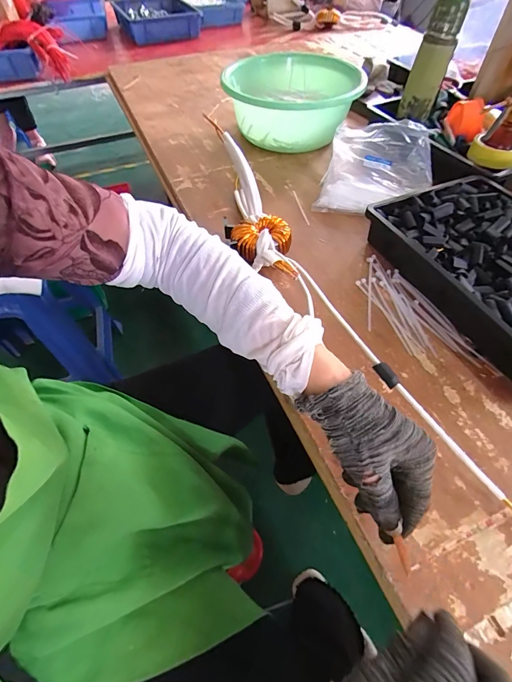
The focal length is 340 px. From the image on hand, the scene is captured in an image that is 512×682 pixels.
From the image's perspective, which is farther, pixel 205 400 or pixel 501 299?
pixel 205 400

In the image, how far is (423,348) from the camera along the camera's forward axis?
454 mm

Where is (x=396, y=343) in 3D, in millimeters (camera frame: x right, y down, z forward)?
(191, 3, 464)

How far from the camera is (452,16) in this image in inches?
24.27

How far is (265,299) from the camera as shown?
0.290 metres

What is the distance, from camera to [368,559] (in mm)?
325

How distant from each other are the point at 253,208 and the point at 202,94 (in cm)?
66.3

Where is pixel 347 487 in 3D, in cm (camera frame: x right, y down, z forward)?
(9.4, 14.9, 34.7)

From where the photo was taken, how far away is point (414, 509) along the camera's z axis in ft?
0.827

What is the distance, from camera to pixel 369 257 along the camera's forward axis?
0.558 metres

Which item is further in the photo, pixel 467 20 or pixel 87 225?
pixel 467 20

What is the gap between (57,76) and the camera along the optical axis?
1.090 metres

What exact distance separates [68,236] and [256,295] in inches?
5.88

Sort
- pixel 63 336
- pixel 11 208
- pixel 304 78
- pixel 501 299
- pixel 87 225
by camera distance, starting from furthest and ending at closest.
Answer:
pixel 63 336, pixel 304 78, pixel 501 299, pixel 87 225, pixel 11 208

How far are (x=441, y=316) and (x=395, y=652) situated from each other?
400 mm

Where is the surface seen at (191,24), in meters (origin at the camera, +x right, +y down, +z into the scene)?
(-0.254, -1.247, 1.341)

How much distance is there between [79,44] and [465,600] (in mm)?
1741

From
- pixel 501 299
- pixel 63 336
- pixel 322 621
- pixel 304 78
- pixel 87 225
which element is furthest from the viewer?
pixel 63 336

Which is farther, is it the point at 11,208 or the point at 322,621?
the point at 322,621

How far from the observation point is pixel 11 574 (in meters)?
0.268

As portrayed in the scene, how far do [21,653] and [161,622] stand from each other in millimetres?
139

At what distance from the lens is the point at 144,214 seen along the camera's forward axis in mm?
301

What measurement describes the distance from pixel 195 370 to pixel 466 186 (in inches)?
24.18
